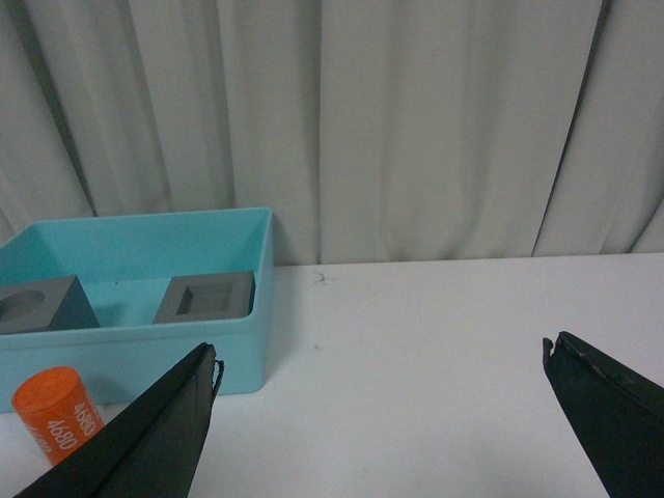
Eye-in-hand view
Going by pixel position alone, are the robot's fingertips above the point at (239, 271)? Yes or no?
No
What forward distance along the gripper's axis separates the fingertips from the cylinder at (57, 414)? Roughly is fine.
0.13 metres
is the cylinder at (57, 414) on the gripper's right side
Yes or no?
No
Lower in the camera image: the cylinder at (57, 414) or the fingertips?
The cylinder at (57, 414)
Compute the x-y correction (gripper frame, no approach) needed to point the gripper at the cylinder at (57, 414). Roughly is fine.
0.22 metres left, 0.19 metres down
